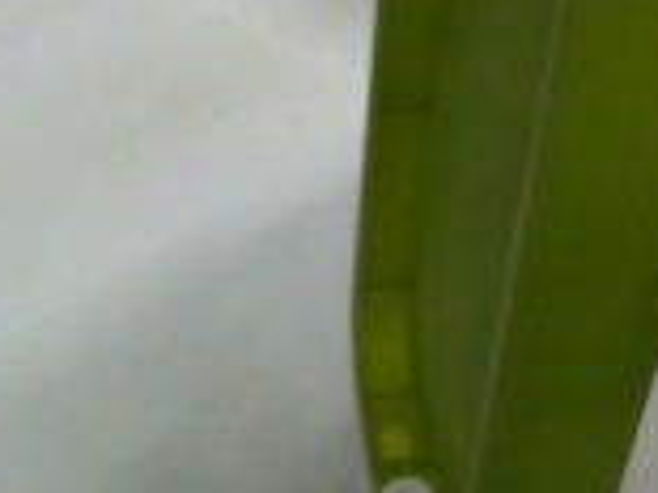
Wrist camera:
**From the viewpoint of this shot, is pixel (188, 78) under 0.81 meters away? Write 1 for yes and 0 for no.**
1

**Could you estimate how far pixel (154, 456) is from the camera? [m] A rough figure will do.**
about 0.22 meters

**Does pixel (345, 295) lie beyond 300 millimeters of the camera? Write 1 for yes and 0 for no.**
0

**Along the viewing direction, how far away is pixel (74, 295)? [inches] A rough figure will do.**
about 10 inches

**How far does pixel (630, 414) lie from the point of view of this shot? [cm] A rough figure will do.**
about 8 centimeters

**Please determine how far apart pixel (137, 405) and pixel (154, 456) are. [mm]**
about 16 millimeters

